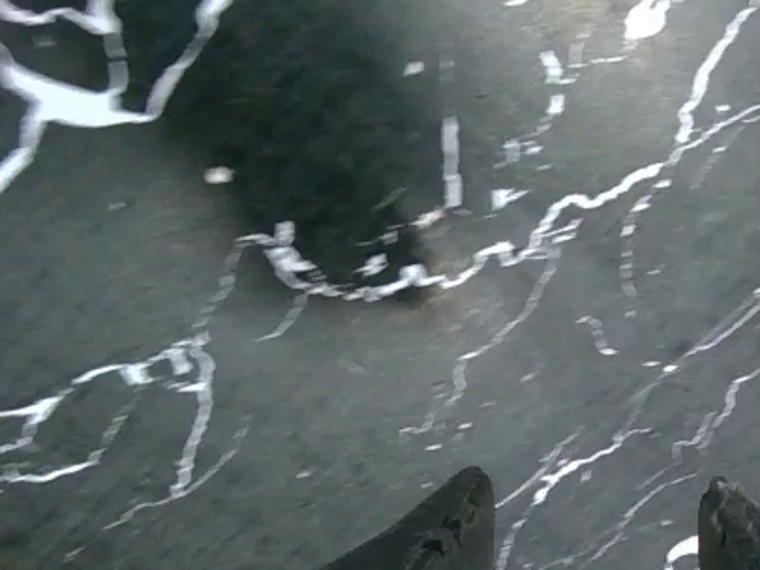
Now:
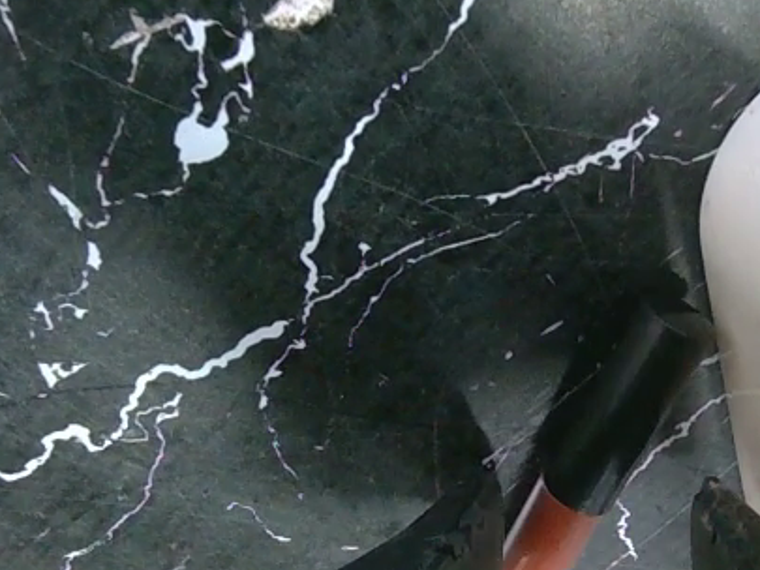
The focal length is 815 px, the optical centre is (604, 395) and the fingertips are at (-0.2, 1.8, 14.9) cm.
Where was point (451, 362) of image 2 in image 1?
[756, 204]
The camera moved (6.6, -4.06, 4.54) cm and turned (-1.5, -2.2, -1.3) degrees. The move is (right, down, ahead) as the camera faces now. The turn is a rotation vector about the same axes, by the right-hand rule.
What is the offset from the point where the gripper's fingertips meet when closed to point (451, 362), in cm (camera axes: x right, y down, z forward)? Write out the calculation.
Match in image 1: (756, 204)
Lens distortion: small
Corrected for the turn = (756, 204) rotated by (1.5, 2.2, 1.3) degrees = (794, 184)
Parallax in x = 794 − 451 = 343 px
Pixels from centre = 794 − 604 = 190 px
Depth = (focal length × move right − pixels from centre × move ahead) / parallax = (815 × 6.6 − 190 × 4.54) / 343 = (5379 − 862.6) / 343 = 4516.4 / 343 = 13.2 cm
Right of the camera = (x − centre x) × depth / focal length = (451 − 604) × 13.2 / 815 = -2.5 cm
Down from the camera = (y − centre y) × depth / focal length = (362 − 395) × 13.2 / 815 = -0.5 cm
From the fingertips = (right, down, depth) − fingertips = (-2.5, -0.5, 13.2) − (-0.2, 1.8, 14.9) = (-2.3, -2.3, -1.7) cm
Would the fingertips close on that exact spot? no
